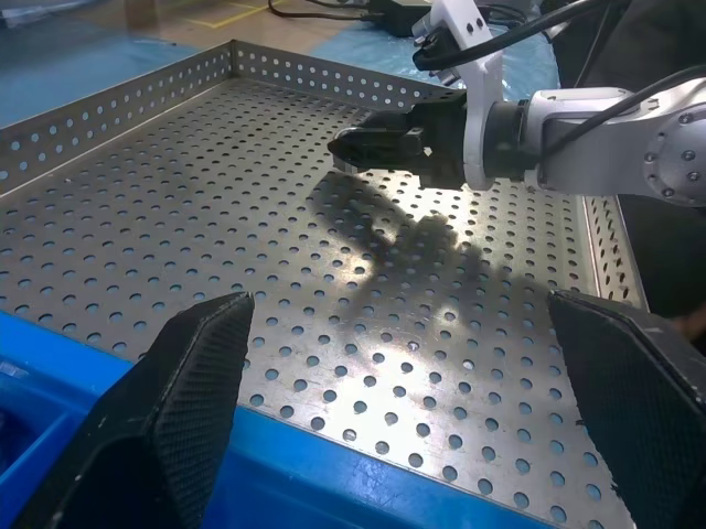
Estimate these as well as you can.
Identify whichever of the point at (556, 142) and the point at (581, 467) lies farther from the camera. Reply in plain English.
The point at (556, 142), it's more distant.

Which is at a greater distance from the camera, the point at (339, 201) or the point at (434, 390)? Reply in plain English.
I'd go with the point at (339, 201).

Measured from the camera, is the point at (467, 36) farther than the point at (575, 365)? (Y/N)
Y.

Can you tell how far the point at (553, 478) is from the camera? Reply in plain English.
It's roughly 183 mm from the lens.

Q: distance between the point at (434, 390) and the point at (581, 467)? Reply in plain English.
Estimated: 71 mm.

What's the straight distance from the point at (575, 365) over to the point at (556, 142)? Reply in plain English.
They're about 204 mm apart.

